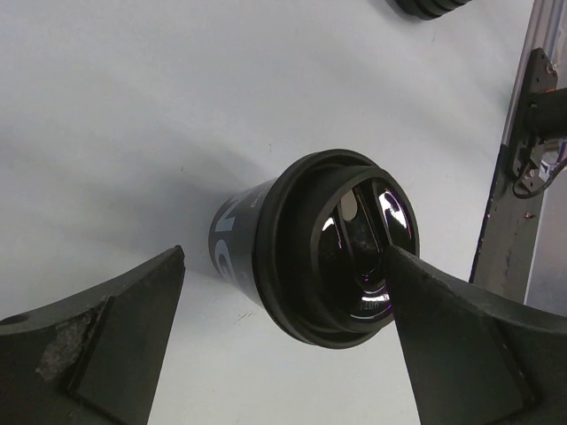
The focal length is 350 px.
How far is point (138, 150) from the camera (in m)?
0.20
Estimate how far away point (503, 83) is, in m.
0.43
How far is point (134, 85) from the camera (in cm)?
20.4
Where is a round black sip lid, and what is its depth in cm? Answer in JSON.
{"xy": [333, 212], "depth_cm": 13.8}
